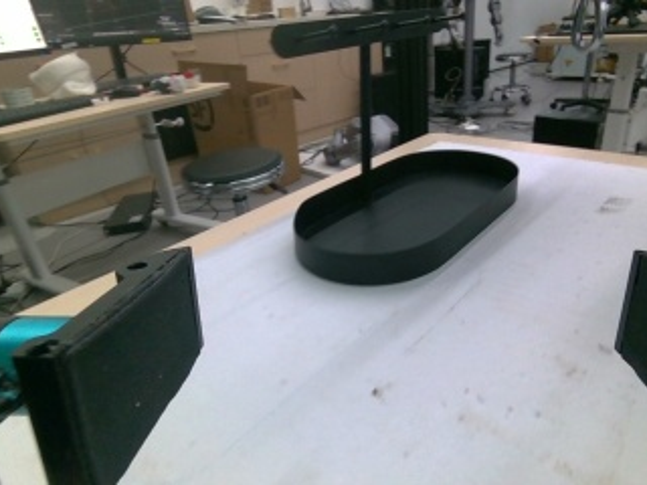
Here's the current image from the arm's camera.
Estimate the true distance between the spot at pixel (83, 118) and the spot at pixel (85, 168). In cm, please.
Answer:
approximately 59 cm
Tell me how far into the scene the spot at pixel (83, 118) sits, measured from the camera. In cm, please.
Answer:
approximately 133 cm
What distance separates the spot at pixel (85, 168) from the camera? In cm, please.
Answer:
approximately 185 cm
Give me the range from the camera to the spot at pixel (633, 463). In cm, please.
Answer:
approximately 19 cm
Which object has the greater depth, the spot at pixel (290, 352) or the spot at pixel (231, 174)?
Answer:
the spot at pixel (231, 174)
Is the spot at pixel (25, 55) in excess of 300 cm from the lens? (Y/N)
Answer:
N
